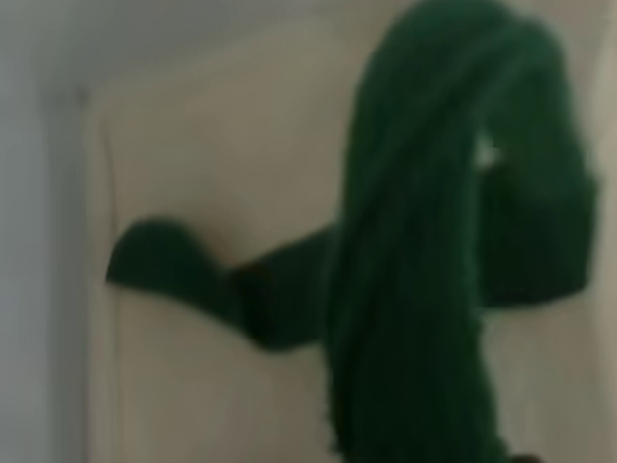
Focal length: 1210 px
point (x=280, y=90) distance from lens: 0.459 meters
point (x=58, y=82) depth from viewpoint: 0.470 meters
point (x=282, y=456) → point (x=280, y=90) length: 0.136 meters
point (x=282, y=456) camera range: 0.433 meters
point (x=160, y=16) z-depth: 0.474 meters
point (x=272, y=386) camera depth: 0.438 meters
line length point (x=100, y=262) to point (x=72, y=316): 0.022 meters
